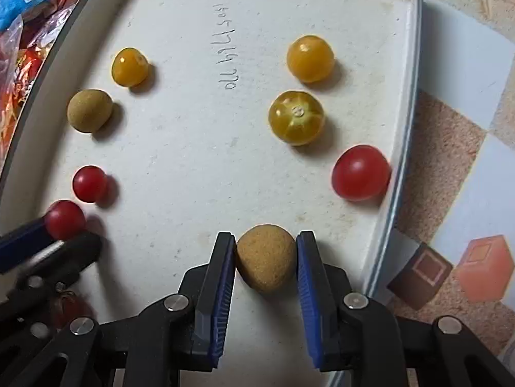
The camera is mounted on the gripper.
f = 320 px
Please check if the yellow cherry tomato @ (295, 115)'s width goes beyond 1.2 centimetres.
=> yep
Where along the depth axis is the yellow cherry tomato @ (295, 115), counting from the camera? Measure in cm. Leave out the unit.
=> 12.1
